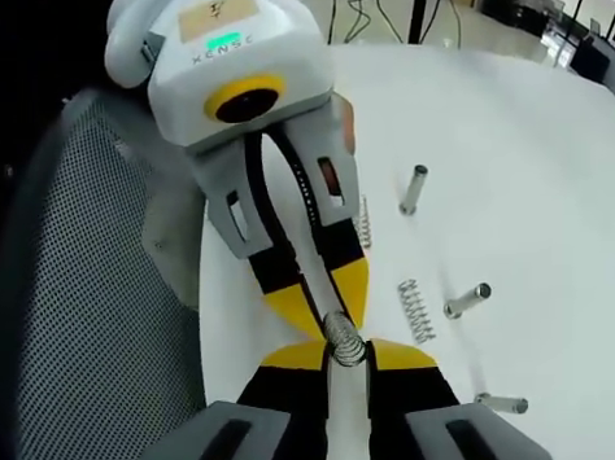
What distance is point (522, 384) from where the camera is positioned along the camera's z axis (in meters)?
0.156

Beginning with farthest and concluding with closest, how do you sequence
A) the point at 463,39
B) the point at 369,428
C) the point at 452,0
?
1. the point at 452,0
2. the point at 463,39
3. the point at 369,428

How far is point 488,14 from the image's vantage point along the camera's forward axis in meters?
2.533

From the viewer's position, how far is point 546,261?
8.20 inches

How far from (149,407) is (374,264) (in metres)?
0.237

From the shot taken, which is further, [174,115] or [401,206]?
[401,206]

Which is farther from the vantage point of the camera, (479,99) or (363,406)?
(479,99)

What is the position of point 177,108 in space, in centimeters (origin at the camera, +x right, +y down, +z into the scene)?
(-4.1, -3.7, 7.2)

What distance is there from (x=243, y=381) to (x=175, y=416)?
84mm

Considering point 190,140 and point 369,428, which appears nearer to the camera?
point 190,140

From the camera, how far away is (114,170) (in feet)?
0.694

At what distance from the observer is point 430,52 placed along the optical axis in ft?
1.416

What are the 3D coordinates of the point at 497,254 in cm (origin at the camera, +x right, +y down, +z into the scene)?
(18.4, 2.6, 22.2)

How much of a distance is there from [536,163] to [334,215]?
34.0 centimetres

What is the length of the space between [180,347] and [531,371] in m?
0.329

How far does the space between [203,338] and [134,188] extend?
15.8 centimetres

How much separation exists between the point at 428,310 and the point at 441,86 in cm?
36.4

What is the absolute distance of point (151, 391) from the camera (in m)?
0.176

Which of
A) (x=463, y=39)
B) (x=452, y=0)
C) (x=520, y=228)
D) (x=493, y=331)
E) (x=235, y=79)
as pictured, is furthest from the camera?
(x=452, y=0)

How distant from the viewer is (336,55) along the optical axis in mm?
433

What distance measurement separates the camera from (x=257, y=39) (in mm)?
62

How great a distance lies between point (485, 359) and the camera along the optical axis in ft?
0.578

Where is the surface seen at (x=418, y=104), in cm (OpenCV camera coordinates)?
(15.6, -18.2, 34.2)
